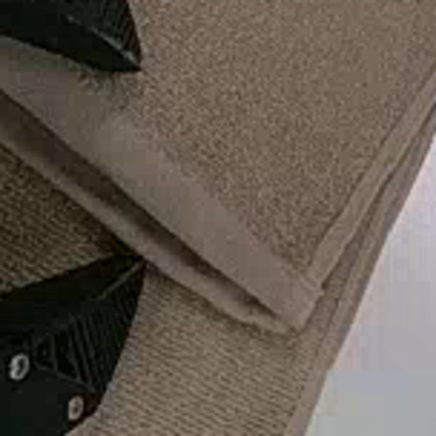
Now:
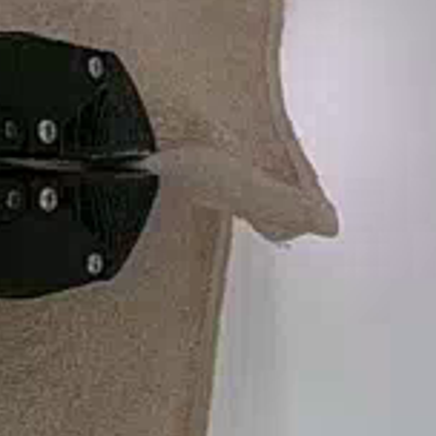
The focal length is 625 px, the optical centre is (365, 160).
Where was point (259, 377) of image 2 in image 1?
out of view
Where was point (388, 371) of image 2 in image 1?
out of view
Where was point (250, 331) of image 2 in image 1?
out of view
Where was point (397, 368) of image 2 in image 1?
out of view
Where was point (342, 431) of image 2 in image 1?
out of view
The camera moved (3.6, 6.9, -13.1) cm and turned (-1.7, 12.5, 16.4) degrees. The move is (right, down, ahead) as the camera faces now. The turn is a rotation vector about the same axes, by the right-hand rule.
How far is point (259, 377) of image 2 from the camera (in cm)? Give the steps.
Same point in image 1: out of view, so can't triangulate
Depth by eye: about 33.4 cm
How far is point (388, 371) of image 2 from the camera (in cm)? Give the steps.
Same point in image 1: out of view, so can't triangulate
Depth by eye: about 39.5 cm
